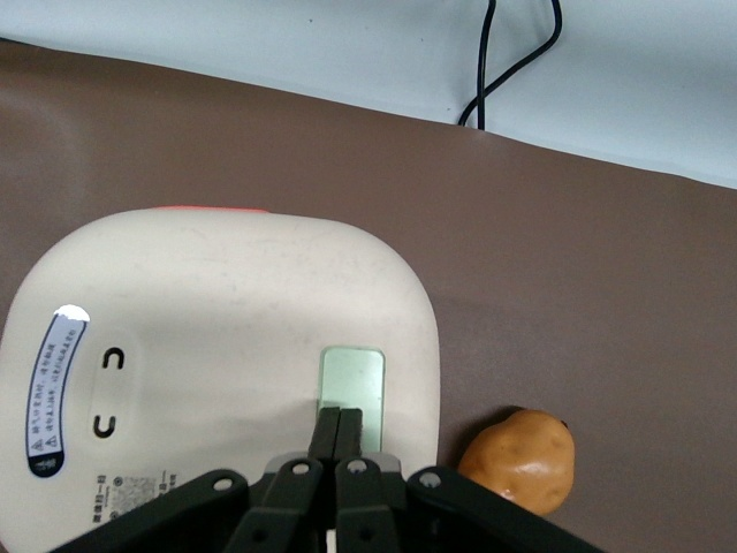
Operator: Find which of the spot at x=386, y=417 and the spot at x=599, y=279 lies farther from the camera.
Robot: The spot at x=599, y=279.
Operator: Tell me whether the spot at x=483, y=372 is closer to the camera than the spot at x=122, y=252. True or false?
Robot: False.
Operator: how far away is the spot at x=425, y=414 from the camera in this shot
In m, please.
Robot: 0.176m.
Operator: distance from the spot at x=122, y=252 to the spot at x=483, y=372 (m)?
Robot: 0.282m.
